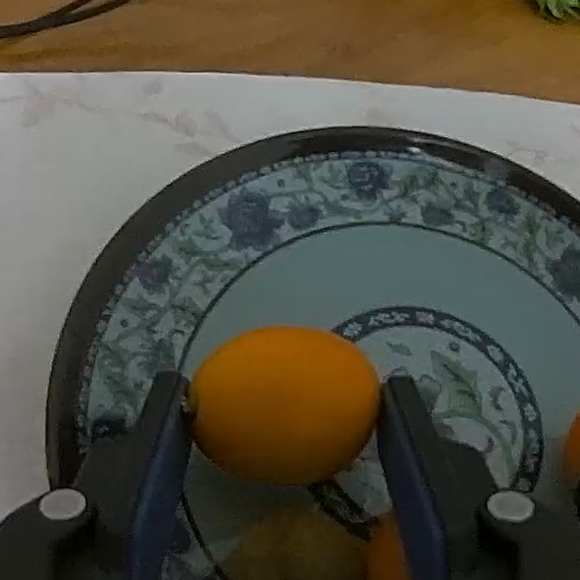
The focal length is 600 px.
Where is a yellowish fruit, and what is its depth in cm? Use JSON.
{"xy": [295, 560], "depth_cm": 11.6}
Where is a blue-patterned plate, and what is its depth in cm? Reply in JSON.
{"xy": [470, 277], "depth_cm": 17.2}
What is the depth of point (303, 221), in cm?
17.2
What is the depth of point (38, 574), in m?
0.06
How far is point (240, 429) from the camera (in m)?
0.10
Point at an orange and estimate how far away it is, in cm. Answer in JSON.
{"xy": [285, 405], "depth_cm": 10.4}
